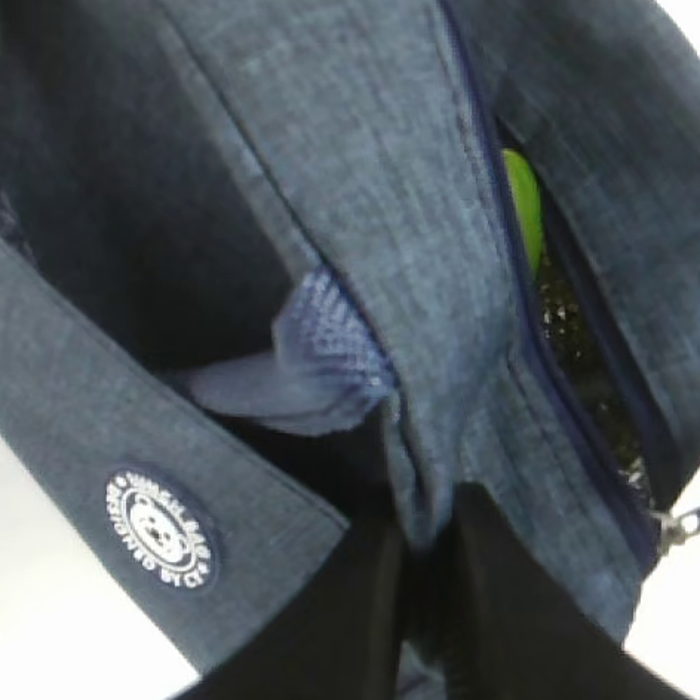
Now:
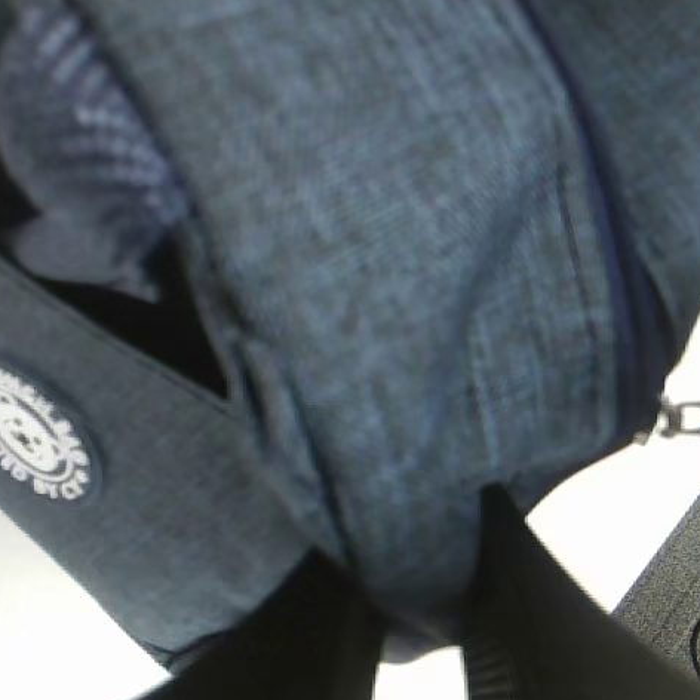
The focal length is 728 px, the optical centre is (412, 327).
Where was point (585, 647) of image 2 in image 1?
on the gripper
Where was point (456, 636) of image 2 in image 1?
on the gripper
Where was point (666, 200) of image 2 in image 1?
[695, 337]
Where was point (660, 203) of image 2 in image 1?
[690, 340]
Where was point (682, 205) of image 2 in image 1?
out of view
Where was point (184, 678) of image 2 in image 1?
on the gripper
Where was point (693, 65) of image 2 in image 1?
out of view
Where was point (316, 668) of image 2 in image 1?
on the gripper
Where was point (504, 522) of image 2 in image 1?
on the gripper
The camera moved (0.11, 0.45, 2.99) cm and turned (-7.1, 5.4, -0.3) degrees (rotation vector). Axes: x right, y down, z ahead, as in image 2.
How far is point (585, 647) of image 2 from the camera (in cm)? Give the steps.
In image 1: it moves with the camera, so can't triangulate
Depth ≈ 7.3 cm
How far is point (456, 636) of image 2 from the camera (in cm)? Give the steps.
In image 1: it moves with the camera, so can't triangulate
Depth ≈ 10.3 cm
